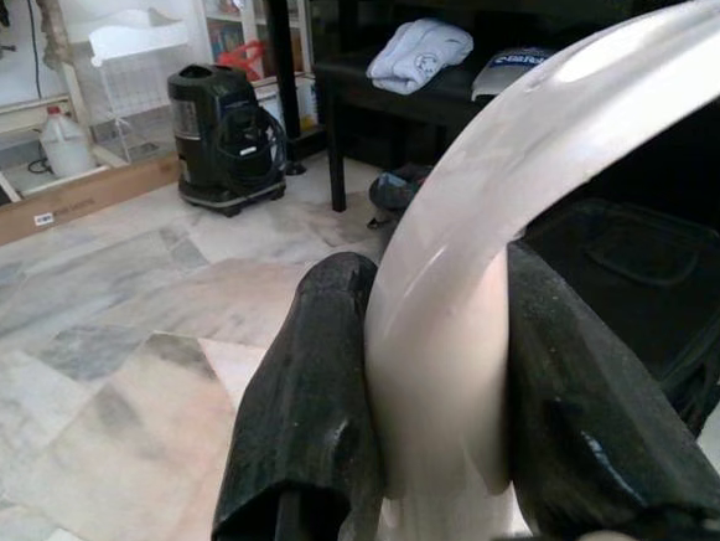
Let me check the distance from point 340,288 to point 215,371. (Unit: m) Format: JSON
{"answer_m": 1.025}

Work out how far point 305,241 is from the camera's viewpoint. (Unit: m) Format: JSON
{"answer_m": 1.414}

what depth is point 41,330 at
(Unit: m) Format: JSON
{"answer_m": 1.143}

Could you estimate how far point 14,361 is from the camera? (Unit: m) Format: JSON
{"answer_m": 1.071}

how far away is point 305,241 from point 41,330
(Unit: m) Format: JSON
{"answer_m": 0.676}

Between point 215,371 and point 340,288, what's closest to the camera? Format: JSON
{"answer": "point 340,288"}

